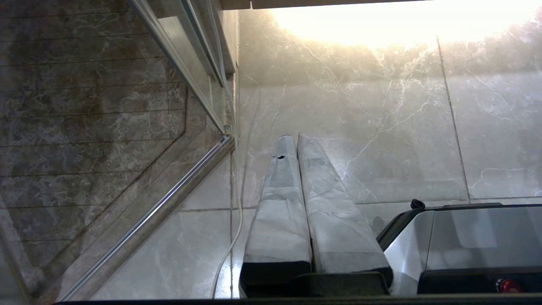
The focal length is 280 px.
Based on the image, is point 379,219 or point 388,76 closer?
point 379,219

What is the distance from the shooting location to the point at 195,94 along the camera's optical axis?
0.409 meters

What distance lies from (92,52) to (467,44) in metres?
1.041

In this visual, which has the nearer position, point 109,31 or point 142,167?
point 142,167

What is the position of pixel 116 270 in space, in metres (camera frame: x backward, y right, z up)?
(-0.632, -0.359, -0.268)

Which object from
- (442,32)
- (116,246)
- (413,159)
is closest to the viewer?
(116,246)

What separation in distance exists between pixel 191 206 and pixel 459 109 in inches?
28.52

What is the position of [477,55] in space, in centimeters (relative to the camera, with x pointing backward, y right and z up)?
(-73.6, 55.9, 26.8)

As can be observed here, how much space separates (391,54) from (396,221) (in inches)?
20.33

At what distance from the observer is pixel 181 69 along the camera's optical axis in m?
0.351

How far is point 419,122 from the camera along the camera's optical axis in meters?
0.700

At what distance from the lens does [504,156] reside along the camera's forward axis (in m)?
0.670

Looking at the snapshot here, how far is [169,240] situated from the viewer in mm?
648

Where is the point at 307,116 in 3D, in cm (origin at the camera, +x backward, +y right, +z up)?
(-71.5, 9.5, 9.9)

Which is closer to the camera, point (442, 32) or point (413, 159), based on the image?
point (413, 159)

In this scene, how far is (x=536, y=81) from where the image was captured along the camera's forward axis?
712mm

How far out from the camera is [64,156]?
68.7 centimetres

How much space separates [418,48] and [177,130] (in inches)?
26.94

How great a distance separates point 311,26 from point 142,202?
0.650 meters

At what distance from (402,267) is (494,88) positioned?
1.992 ft

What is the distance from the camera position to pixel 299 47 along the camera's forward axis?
762 mm

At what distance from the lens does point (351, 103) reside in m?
0.719

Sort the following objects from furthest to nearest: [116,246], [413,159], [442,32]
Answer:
[442,32]
[413,159]
[116,246]
